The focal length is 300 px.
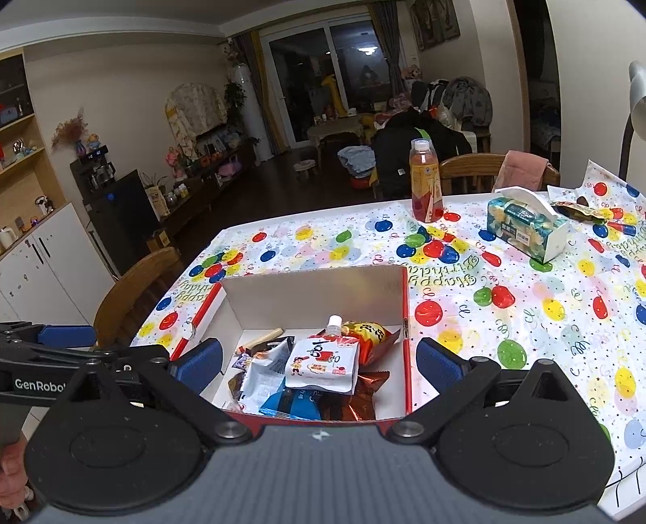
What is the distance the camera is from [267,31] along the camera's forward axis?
12.740ft

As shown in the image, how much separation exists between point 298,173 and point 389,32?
9.456ft

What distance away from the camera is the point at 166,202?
2.76 meters

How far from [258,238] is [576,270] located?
73.8cm

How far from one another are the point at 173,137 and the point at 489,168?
345.4 centimetres

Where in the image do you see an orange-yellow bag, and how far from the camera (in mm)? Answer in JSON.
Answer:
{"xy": [370, 333], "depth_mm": 355}

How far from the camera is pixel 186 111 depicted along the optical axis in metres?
3.20

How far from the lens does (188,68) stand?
3225 mm

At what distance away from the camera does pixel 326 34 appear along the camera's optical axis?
3.84m

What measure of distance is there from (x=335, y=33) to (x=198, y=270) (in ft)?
16.21

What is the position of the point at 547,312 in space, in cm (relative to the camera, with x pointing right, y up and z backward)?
(35.0, -6.6, -36.4)

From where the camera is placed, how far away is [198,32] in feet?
10.11

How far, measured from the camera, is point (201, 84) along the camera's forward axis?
3.52 m

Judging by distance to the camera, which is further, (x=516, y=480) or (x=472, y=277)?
(x=472, y=277)

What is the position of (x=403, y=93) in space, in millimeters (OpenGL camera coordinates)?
(1322, 2759, -4049)

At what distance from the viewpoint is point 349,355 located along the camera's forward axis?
0.31m

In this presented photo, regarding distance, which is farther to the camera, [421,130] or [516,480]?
[421,130]

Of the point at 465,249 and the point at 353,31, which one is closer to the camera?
the point at 465,249
